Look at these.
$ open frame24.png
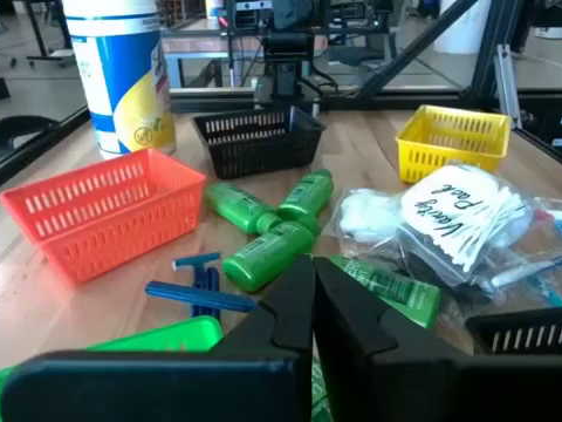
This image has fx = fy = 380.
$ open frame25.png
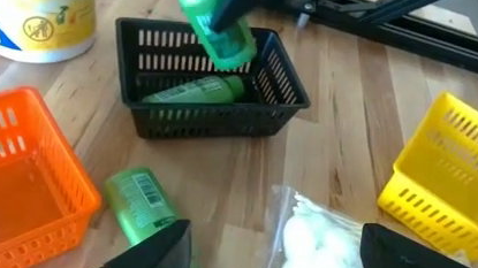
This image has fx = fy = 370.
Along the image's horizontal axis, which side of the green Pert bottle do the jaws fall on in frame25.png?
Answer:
Right.
